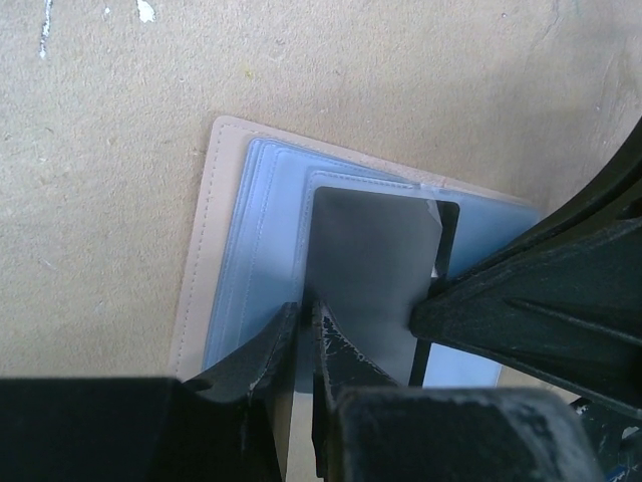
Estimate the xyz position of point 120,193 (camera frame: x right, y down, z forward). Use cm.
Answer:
(-7.0, -1.7, 13.1)

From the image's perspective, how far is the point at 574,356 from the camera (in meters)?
0.134

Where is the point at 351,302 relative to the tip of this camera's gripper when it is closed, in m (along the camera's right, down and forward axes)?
(0.019, -0.001, 0.012)

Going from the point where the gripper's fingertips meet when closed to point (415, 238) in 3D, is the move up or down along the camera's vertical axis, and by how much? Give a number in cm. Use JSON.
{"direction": "up", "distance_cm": 2.7}

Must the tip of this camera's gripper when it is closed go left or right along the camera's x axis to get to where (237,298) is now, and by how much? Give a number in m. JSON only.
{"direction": "left", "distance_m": 0.026}

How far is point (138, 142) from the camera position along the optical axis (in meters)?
0.131

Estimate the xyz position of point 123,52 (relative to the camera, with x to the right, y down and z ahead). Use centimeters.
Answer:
(-6.5, -6.2, 12.5)

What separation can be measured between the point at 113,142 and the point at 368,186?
9.4 cm

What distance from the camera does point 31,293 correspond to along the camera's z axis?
0.414 feet

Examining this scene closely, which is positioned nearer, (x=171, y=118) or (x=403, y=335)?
(x=171, y=118)

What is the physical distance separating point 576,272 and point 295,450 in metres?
0.135

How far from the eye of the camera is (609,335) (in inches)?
4.86

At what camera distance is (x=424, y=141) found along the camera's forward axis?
0.173m

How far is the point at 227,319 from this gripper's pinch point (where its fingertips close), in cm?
3.0

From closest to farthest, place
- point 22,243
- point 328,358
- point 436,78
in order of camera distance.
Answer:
point 328,358 < point 22,243 < point 436,78

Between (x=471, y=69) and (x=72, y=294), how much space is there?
185 millimetres

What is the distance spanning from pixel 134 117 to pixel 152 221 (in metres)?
0.035

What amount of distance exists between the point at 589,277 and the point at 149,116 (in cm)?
15.4

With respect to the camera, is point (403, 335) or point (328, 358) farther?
point (403, 335)

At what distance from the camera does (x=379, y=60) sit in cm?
15.8

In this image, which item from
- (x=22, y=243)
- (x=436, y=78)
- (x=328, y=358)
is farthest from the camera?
(x=436, y=78)

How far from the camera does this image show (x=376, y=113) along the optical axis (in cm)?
16.2

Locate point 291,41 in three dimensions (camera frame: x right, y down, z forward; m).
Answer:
(-0.013, -0.075, 0.144)

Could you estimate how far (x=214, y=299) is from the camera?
0.148m

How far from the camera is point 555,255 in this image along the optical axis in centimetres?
12.5

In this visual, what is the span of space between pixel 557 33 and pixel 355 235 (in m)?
0.147

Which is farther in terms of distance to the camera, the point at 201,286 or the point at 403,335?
the point at 403,335
